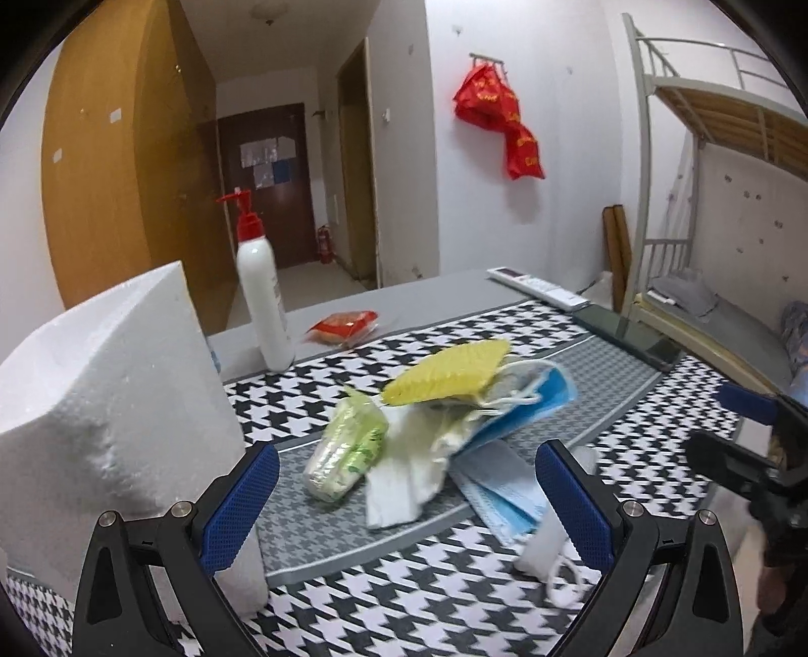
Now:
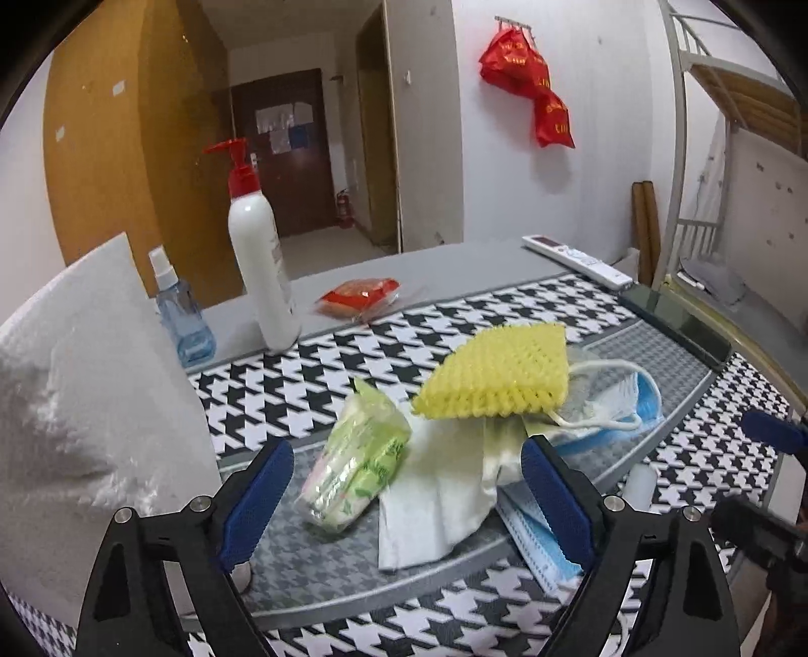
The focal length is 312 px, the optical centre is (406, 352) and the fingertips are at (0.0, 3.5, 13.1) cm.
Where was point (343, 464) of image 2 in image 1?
[338, 446]
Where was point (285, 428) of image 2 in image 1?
[287, 431]
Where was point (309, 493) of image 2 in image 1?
[312, 467]
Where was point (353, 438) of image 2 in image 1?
[345, 427]
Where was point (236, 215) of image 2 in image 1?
[244, 256]
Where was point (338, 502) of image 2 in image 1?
[334, 476]
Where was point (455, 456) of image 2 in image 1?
[421, 440]
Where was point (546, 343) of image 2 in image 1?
[489, 352]
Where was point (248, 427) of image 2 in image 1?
[255, 431]
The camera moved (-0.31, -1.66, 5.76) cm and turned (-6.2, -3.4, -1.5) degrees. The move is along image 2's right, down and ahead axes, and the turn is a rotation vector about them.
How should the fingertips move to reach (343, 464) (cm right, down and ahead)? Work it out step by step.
Match in image 1: (338, 446)
Lens distortion: small
Without the rotation = (338, 446) rotated by (6.2, 3.4, 1.5) degrees = (357, 408)
Disparity in y = 408 - 464 = -56 px
Pixels from centre = 408 - 352 = 56 px
Depth = (focal length · move down - pixels from centre · move ahead) / disparity = (312 · (-1.66) - 56 · 5.76) / (-56) = (-517.92 - 322.56) / (-56) = -840.48 / (-56) = 15.0 cm
Right of the camera ≈ -3.2 cm
Down from the camera ≈ 5.7 cm
Offset = (right, down, depth) - fingertips = (-3.2, 5.7, 15.0) - (0.0, 3.5, 13.1) = (-3.2, 2.2, 1.9) cm
Between the fingers? no
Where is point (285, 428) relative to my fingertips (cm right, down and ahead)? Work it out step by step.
Match in image 1: (287, 431)
Lens distortion: small
Without the rotation = (287, 431) rotated by (6.2, 3.4, 1.5) degrees = (308, 392)
Disparity in y = 392 - 428 = -36 px
Pixels from centre = 392 - 352 = 40 px
Depth = (focal length · move down - pixels from centre · move ahead) / disparity = (312 · (-1.66) - 40 · 5.76) / (-36) = (-517.92 - 230.4) / (-36) = -748.32 / (-36) = 20.8 cm
Right of the camera ≈ -8.7 cm
Down from the camera ≈ 5.5 cm
Offset = (right, down, depth) - fingertips = (-8.7, 5.5, 20.8) - (0.0, 3.5, 13.1) = (-8.7, 2.0, 7.7) cm
Between the fingers? no
